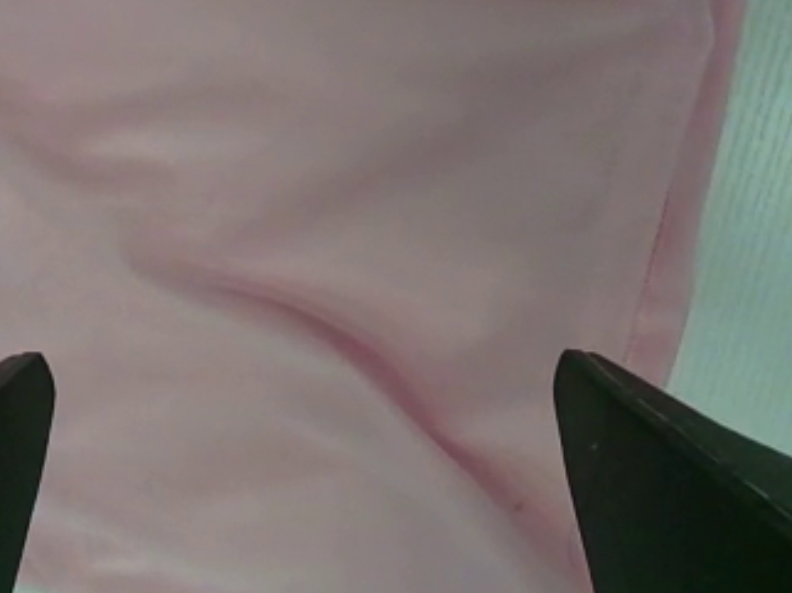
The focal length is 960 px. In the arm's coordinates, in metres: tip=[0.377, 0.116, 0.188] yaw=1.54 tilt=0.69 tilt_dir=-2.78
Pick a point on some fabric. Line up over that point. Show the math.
Fabric: pixel (225, 33)
Spot straight below the gripper: (470, 185)
Offset right in the picture ≈ -0.083 m
Offset up in the picture ≈ 0.047 m
Picture right, in the arm's axes = (cos(yaw), sin(yaw)) = (cos(1.54), sin(1.54)) = (0.031, 1.000)
Picture up, in the arm's axes = (-sin(yaw), cos(yaw)) = (-1.000, 0.031)
Move = offset right * picture right + offset up * picture up = -0.083 * (0.031, 1.000) + 0.047 * (-1.000, 0.031) = (-0.050, -0.082) m
Target = tip + move = (0.377, 0.116) + (-0.050, -0.082) = (0.327, 0.034) m
Distance to move = sqrt((-0.050)^2 + (-0.082)^2) = 0.096 m
Lined up to begin with (within 0.02 m)? 0.096 >= 0.02, so no
